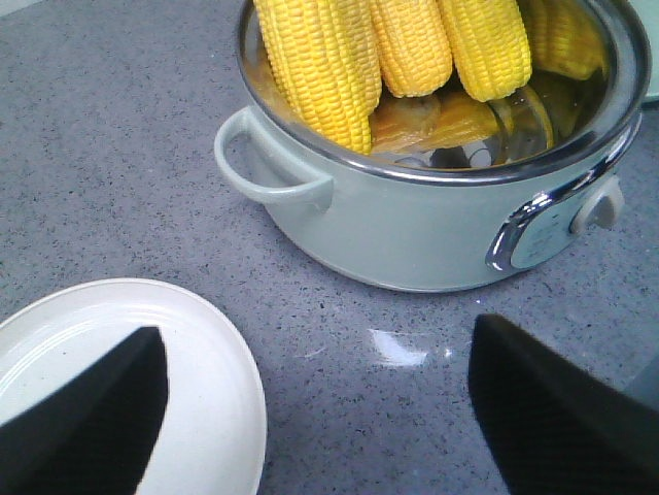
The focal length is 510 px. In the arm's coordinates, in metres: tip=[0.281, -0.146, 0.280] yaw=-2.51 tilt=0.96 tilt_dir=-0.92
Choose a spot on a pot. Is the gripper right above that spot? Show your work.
Pot: at (436, 221)
Where the gripper would land: (319, 475)
Error right in the picture ≈ 0.061 m
Error up in the picture ≈ 0.105 m
Picture right, in the arm's axes = (cos(yaw), sin(yaw)) = (cos(-2.51), sin(-2.51)) = (-0.807, -0.590)
Picture up, in the arm's axes = (-sin(yaw), cos(yaw)) = (0.590, -0.807)
Move = error right × picture right + error up × picture up = 0.061 × (-0.807, -0.590) + 0.105 × (0.590, -0.807) = (0.013, -0.121) m
New position = tip + move = (0.281, -0.146) + (0.013, -0.121) = (0.294, -0.267) m
Length of the move = √(0.013² + (-0.121)²) = 0.122 m
Lined up (within 0.02 m)? 0.122 ≥ 0.02, so no
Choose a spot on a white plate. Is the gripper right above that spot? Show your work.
White plate: at (209, 451)
Where the gripper would land: (319, 475)
Error right in the picture ≈ -0.062 m
Error up in the picture ≈ 0.012 m
Picture right, in the arm's axes = (cos(yaw), sin(yaw)) = (cos(-2.51), sin(-2.51)) = (-0.807, -0.590)
Picture up, in the arm's axes = (-sin(yaw), cos(yaw)) = (0.590, -0.807)
Move = error right × picture right + error up × picture up = -0.062 × (-0.807, -0.590) + 0.012 × (0.590, -0.807) = (0.057, 0.027) m
New position = tip + move = (0.281, -0.146) + (0.057, 0.027) = (0.338, -0.119) m
Length of the move = √(0.057² + 0.027²) = 0.063 m
Lined up (within 0.02 m)? 0.063 ≥ 0.02, so no
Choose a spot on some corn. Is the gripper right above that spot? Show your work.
Corn: at (413, 43)
Where the gripper would land: (319, 475)
Error right in the picture ≈ 0.065 m
Error up in the picture ≈ 0.251 m
Picture right, in the arm's axes = (cos(yaw), sin(yaw)) = (cos(-2.51), sin(-2.51)) = (-0.807, -0.590)
Picture up, in the arm's axes = (-sin(yaw), cos(yaw)) = (0.590, -0.807)
Move = error right × picture right + error up × picture up = 0.065 × (-0.807, -0.590) + 0.251 × (0.590, -0.807) = (0.096, -0.241) m
New position = tip + move = (0.281, -0.146) + (0.096, -0.241) = (0.377, -0.387) m
Length of the move = √(0.096² + (-0.241)²) = 0.259 m
Lined up (within 0.02 m)? 0.259 ≥ 0.02, so no
